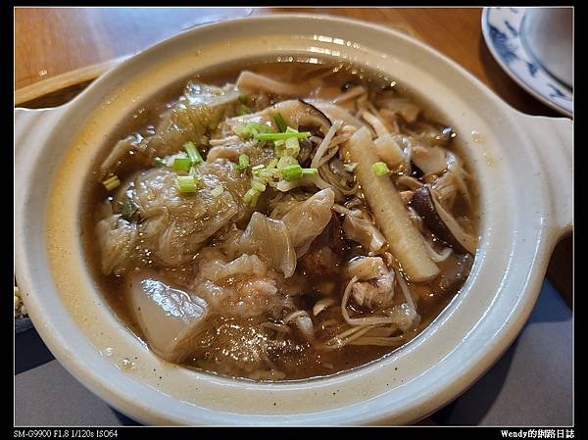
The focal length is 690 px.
The distance from the camera to the white ceramic plate comes out to 0.393 m.
